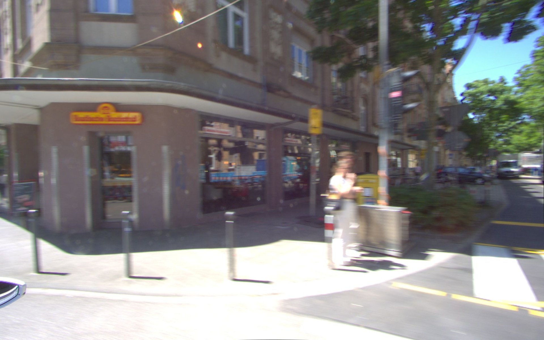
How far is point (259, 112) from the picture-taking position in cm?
843

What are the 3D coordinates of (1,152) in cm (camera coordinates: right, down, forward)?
(-886, -71, 909)

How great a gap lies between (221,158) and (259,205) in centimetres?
599

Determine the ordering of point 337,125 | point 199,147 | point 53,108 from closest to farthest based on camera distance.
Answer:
1. point 53,108
2. point 337,125
3. point 199,147

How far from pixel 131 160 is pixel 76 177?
1.40m

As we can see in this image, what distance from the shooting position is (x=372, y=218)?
5.04 m

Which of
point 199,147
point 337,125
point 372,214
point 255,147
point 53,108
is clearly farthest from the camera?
point 199,147

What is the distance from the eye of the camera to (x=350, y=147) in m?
17.3

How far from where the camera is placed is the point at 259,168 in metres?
10.1

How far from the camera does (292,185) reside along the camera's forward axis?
12.5m

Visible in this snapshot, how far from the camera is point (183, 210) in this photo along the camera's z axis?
766cm

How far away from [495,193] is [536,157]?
11.2m

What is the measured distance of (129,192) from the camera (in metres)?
6.88

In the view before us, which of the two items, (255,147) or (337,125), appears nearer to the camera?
(255,147)

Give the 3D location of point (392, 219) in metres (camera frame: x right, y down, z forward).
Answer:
(3.05, 1.07, 7.07)

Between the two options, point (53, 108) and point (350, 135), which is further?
point (350, 135)

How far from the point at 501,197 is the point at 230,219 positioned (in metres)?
14.8

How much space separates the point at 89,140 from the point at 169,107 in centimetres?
238

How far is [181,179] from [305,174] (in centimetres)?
684

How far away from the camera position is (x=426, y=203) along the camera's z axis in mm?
6783

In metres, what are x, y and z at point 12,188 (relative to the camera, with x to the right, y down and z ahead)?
(-8.12, 0.41, 8.69)

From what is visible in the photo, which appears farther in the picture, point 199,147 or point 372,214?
point 199,147

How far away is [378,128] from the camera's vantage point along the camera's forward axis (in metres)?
5.33
